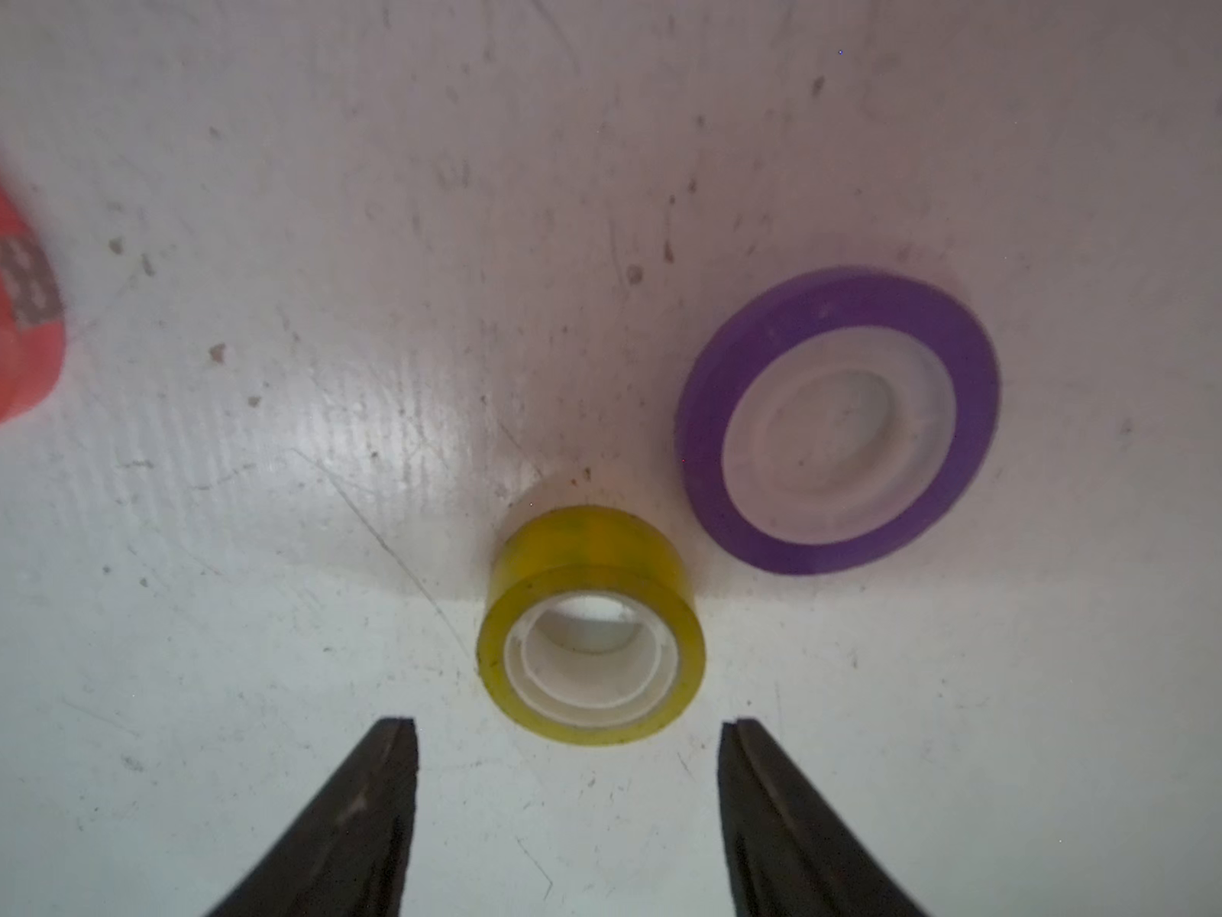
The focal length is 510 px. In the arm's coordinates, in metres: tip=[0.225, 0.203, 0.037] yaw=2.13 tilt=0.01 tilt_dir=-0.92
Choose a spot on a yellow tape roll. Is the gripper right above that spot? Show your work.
Yellow tape roll: at (589, 647)
Where the gripper would land: (589, 627)
Error right in the image ≈ 0.000 m
Error up in the image ≈ -0.006 m
Image right, in the arm's axes = (cos(yaw), sin(yaw)) = (cos(2.13), sin(2.13)) = (-0.531, 0.848)
Image up, in the arm's axes = (-sin(yaw), cos(yaw)) = (-0.848, -0.531)
Move = error right * image right + error up * image up = 0.000 * (-0.531, 0.848) + (-0.006) * (-0.848, -0.531) = (0.005, 0.003) m
Target = tip + move = (0.225, 0.203) + (0.005, 0.003) = (0.230, 0.206) m
Length of the move = sqrt(0.005^2 + 0.003^2) = 0.006 m
Lined up (within 0.02 m)? 0.006 < 0.02, so yes
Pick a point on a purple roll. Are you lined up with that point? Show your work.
Purple roll: at (839, 403)
Where the gripper would land: (589, 627)
Error right in the image ≈ 0.047 m
Error up in the image ≈ 0.053 m
Image right, in the arm's axes = (cos(yaw), sin(yaw)) = (cos(2.13), sin(2.13)) = (-0.531, 0.848)
Image up, in the arm's axes = (-sin(yaw), cos(yaw)) = (-0.848, -0.531)
Move = error right * image right + error up * image up = 0.047 * (-0.531, 0.848) + 0.053 * (-0.848, -0.531) = (-0.070, 0.012) m
Target = tip + move = (0.225, 0.203) + (-0.070, 0.012) = (0.155, 0.215) m
Length of the move = sqrt((-0.070)^2 + 0.012^2) = 0.071 m
Lined up (within 0.02 m)? 0.071 >= 0.02, so no
